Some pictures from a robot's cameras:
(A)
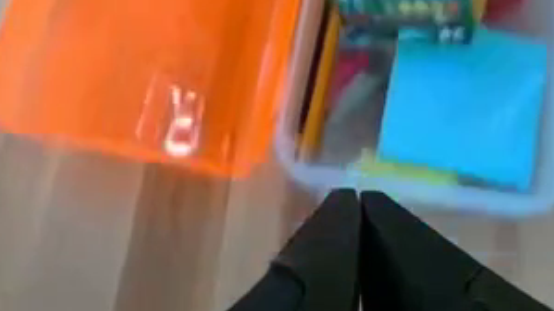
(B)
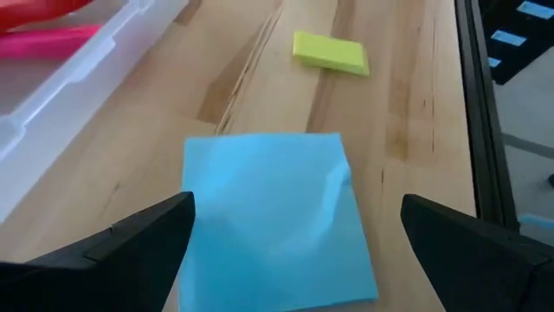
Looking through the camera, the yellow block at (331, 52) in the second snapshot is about one hundred seventy-five millimetres away.
